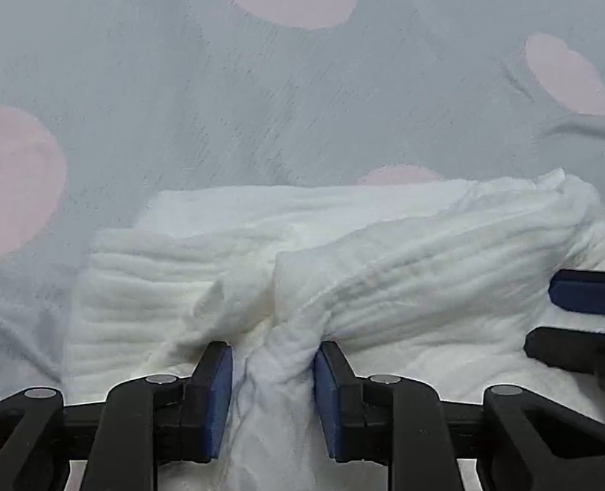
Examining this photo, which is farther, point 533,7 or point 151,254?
point 533,7

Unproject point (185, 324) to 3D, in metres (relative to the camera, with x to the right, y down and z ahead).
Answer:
(-0.030, 0.020, 0.139)

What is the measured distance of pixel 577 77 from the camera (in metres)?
0.314

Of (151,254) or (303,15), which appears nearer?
(151,254)

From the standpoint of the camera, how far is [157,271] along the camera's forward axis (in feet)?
0.464

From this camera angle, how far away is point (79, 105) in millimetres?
205

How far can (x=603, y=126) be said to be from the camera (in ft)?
0.983

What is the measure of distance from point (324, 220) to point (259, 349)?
4.3 cm

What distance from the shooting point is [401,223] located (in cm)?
15.6

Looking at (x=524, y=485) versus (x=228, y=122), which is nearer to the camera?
(x=524, y=485)

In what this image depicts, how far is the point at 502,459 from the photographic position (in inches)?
3.32

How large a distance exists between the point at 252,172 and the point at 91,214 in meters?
0.064

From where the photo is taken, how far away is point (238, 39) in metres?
0.243

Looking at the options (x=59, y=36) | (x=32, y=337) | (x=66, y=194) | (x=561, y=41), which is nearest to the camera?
(x=32, y=337)

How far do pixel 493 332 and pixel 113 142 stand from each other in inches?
6.02

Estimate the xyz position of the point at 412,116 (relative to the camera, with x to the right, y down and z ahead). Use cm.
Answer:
(5.2, -6.0, 25.3)

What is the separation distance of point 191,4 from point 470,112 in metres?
0.148

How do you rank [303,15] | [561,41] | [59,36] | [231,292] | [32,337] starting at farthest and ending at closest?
[561,41], [303,15], [59,36], [32,337], [231,292]

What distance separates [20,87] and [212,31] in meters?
0.092

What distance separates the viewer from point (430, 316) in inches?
6.10

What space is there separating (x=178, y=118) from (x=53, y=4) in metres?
0.091

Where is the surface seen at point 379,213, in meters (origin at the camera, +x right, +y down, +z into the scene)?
(0.023, -0.010, 0.167)

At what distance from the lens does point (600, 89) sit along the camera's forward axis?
1.040ft
